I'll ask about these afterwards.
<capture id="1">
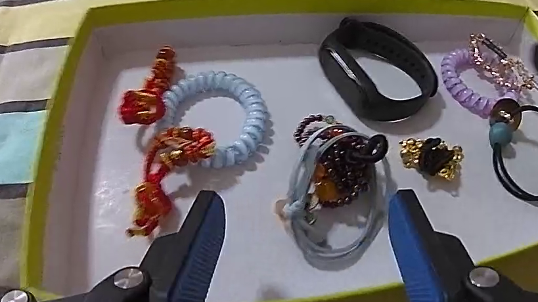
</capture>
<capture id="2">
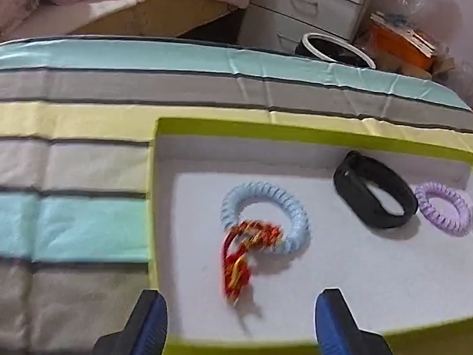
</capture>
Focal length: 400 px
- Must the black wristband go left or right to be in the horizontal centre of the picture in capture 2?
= left
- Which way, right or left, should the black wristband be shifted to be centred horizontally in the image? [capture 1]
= left
